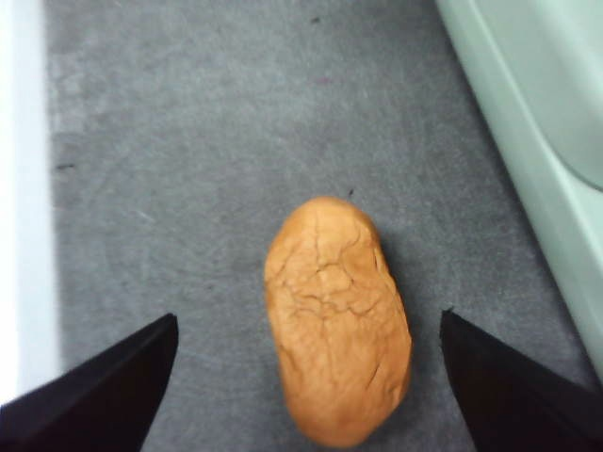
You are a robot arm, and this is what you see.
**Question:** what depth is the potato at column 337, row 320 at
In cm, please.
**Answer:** 14.6 cm.

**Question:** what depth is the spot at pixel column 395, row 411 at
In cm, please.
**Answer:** 17.8 cm.

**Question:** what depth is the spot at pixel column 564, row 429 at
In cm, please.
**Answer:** 7.0 cm.

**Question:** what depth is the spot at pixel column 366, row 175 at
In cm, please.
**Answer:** 21.5 cm.

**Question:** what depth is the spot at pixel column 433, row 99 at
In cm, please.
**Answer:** 23.1 cm.

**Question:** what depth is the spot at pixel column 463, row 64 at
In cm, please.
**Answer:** 20.2 cm.

